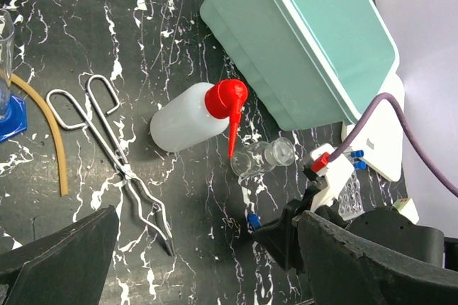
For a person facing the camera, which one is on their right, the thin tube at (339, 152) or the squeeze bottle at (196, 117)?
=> The squeeze bottle.
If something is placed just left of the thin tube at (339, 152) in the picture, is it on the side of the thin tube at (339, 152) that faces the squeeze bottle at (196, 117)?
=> Yes.
